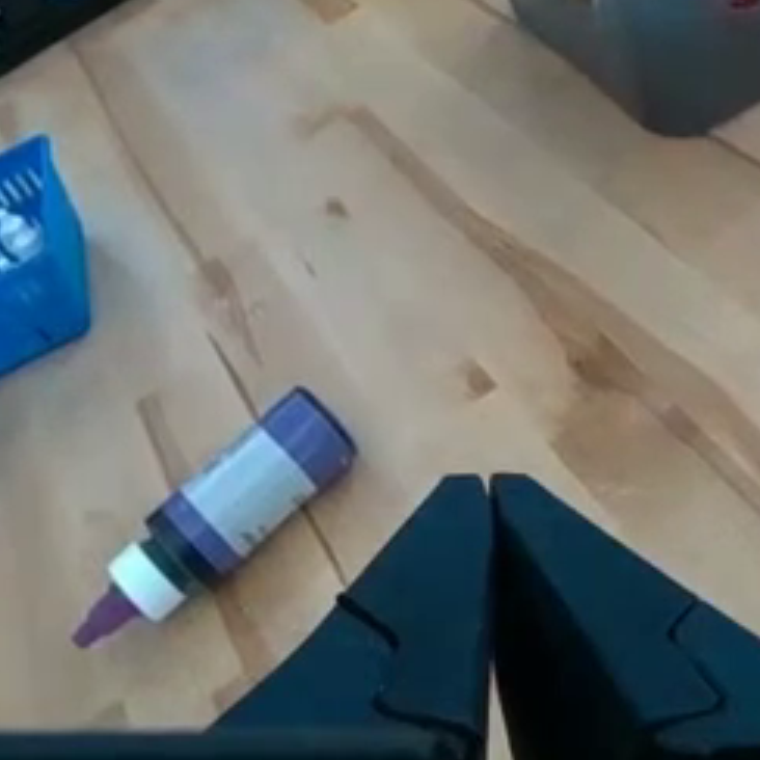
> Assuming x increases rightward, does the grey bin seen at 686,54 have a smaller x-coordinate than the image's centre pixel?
No.
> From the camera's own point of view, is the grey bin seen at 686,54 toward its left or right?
Right.
